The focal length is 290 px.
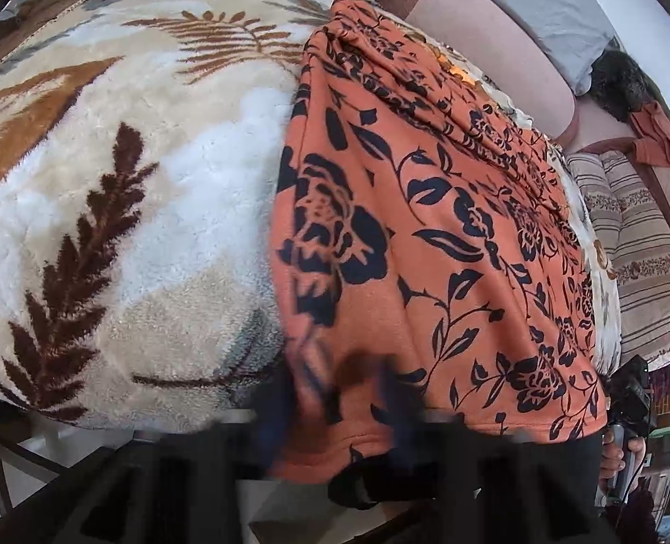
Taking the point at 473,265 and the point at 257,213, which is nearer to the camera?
the point at 257,213

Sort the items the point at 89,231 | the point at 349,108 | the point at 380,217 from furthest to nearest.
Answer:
the point at 349,108
the point at 380,217
the point at 89,231

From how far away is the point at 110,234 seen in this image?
9.2 cm

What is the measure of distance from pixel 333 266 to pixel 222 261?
0.045m

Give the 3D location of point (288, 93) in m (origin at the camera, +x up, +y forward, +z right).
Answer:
(0.094, 0.130, -0.024)

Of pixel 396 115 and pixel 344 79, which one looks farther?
pixel 396 115

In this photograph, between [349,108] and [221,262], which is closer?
[221,262]

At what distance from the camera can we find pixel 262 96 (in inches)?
4.85

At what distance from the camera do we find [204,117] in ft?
0.385

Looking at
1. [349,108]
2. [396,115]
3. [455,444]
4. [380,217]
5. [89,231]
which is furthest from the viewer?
[396,115]

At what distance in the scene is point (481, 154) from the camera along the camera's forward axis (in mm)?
255

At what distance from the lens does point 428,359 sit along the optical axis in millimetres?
136

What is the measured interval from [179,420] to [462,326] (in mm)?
147

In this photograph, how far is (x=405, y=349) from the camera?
0.118 m

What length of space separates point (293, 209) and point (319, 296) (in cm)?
3.5

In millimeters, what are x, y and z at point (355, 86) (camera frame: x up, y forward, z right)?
(128, 169, 14)

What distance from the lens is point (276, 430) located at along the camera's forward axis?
0.247 ft

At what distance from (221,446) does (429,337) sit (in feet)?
0.364

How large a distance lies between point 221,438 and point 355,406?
0.199ft

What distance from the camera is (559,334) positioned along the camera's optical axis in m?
0.202

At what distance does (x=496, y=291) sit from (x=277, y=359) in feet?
0.437

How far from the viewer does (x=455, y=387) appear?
0.142 m

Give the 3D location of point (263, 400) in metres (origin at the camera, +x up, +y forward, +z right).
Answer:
(-0.041, 0.084, -0.023)
